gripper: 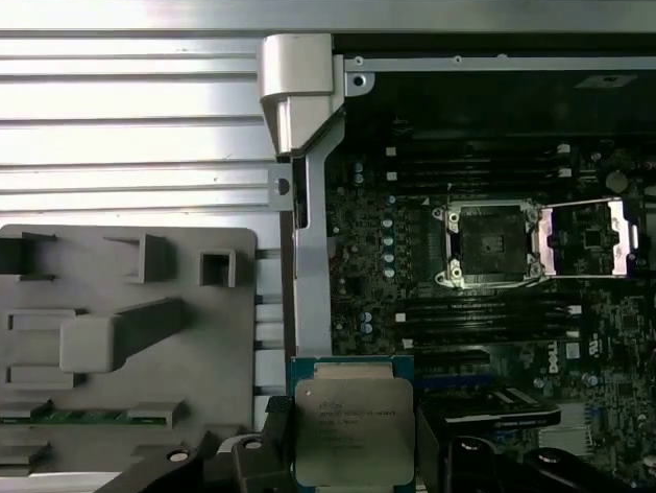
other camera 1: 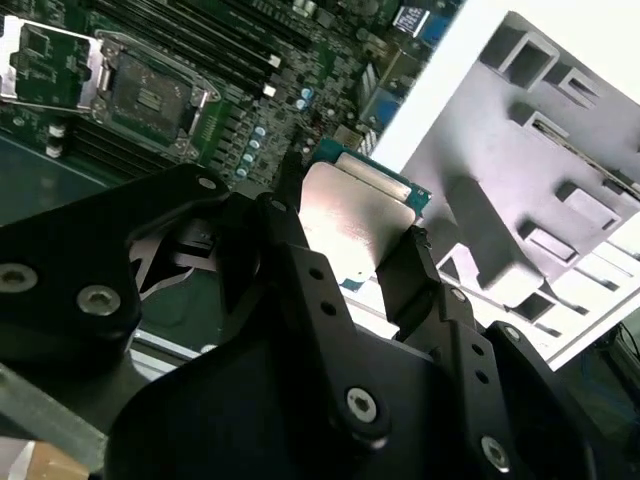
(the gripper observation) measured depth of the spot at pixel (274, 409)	137 mm
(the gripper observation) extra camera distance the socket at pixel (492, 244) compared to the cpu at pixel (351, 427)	207 mm
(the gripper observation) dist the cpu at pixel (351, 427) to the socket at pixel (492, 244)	254 mm
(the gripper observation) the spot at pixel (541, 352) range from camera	354 mm
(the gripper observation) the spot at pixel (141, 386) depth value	350 mm
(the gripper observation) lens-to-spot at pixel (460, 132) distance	342 mm
